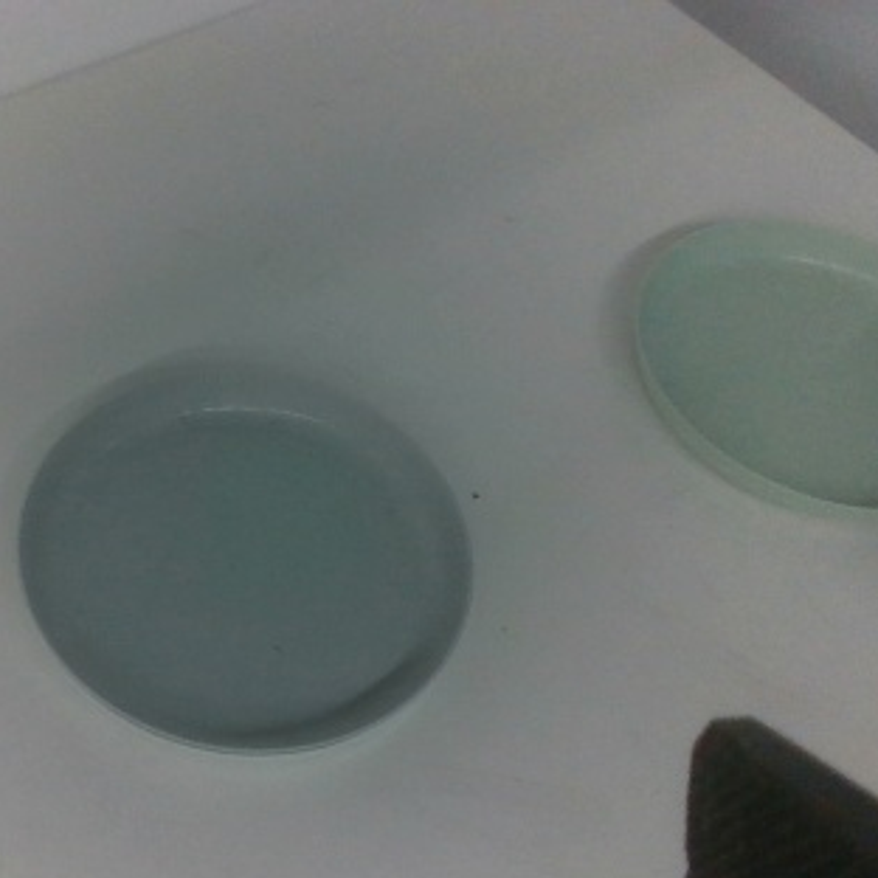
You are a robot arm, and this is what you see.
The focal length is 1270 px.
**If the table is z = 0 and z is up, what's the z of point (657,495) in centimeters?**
0.0

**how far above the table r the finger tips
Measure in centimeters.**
34.1

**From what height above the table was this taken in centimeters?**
45.5

